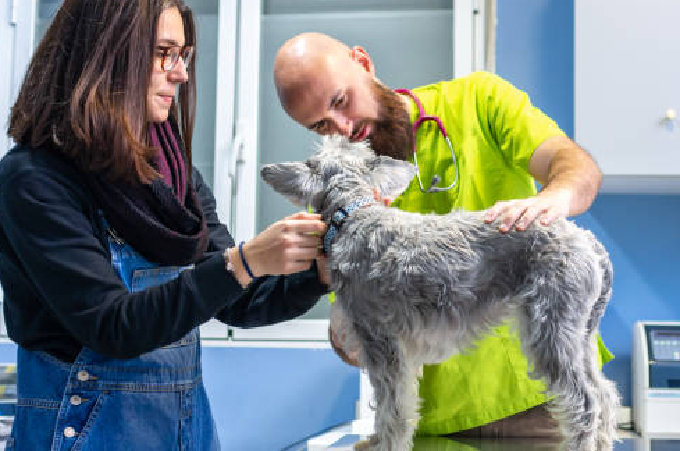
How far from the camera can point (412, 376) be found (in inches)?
48.8

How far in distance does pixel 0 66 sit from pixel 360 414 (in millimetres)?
2001

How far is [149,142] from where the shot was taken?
1408 mm

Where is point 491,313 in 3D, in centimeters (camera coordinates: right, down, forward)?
(22, 13, 119)

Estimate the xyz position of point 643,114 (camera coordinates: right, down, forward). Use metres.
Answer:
(0.98, -0.36, 2.59)

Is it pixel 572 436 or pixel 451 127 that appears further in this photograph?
pixel 451 127

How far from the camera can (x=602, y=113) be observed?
103 inches

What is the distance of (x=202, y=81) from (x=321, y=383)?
126 centimetres

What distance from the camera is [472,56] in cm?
296

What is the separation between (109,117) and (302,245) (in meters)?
0.35

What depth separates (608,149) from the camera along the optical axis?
259 cm

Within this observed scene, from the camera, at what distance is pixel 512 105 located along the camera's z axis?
1605 mm

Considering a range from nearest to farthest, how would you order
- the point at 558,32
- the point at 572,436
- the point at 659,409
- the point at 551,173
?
the point at 572,436
the point at 551,173
the point at 659,409
the point at 558,32

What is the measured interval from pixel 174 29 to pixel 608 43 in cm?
172

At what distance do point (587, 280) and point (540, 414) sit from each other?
53 centimetres

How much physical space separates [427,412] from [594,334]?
19.2 inches

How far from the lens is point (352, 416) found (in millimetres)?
2935

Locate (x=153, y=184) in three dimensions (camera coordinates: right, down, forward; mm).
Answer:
(-299, -66, 1317)

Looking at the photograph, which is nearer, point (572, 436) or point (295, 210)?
point (572, 436)

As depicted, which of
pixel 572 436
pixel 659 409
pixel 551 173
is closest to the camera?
pixel 572 436

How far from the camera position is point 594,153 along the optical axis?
259 cm

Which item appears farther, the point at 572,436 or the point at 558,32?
the point at 558,32

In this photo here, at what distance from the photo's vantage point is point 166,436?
51.1 inches
